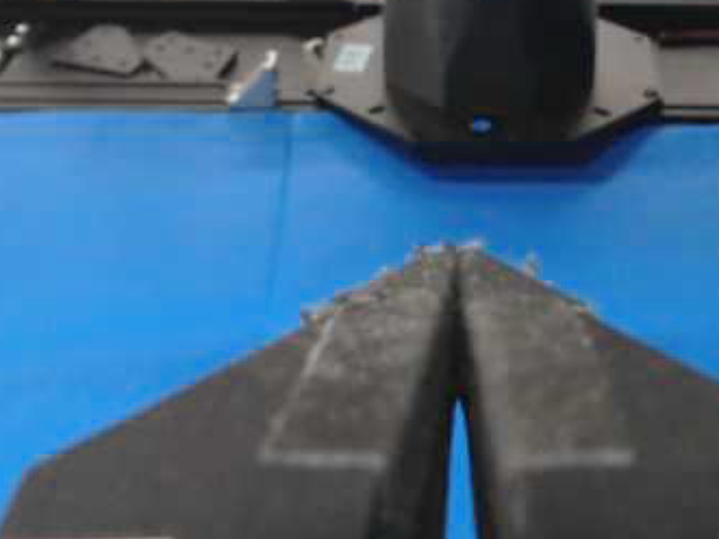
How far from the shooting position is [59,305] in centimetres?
66.5

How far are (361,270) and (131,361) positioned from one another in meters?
0.123

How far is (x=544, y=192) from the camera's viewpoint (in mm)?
746

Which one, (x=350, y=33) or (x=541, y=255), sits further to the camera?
(x=350, y=33)

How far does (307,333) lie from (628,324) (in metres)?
0.028

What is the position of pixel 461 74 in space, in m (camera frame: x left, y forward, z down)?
(-0.055, 0.759, -0.105)

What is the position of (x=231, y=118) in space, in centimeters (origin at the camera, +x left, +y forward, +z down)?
(7.4, 81.9, -8.7)

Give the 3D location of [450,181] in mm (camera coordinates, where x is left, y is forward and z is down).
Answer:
(-49, 756, -47)

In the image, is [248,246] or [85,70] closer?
[248,246]

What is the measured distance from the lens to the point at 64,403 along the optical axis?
0.101 metres

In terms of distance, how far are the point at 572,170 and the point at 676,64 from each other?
16.4 centimetres

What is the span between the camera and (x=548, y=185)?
0.752 m

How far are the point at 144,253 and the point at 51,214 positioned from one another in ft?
0.207

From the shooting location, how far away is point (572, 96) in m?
0.779

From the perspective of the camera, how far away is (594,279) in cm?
67.4

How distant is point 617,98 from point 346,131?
155mm

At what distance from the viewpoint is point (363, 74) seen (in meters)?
0.830

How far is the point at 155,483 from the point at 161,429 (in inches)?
0.41

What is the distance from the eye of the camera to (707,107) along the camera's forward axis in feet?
2.722

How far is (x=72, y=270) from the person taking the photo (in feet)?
2.263
